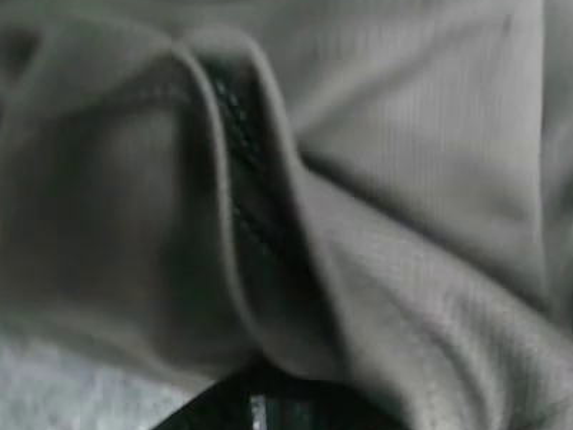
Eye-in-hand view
Could you estimate how far the olive shirt @ x=440, y=209 is from the camera?
[a] 128 mm [b] 30 mm [c] 62 mm [d] 263 mm
a
Looking at this photo, what's the depth of the spot at x=569, y=239?
[a] 82 mm [b] 202 mm [c] 129 mm [d] 53 mm
c
the depth at the spot at x=253, y=353?
[a] 239 mm [b] 127 mm
b
In this picture, how far from the camera is the spot at x=473, y=345?
[a] 119 mm [b] 79 mm
a
Estimate depth: the spot at x=537, y=162.
[a] 192 mm [b] 127 mm
b
Would you say the spot at x=517, y=66 sits under 180 mm away from the camera?
[a] No [b] Yes
b
What is the distance between the camera and the spot at x=495, y=329?
[a] 891 mm [b] 456 mm [c] 119 mm [d] 233 mm
c
Let me know the depth of the spot at x=533, y=170.
[a] 127 mm [b] 251 mm
a
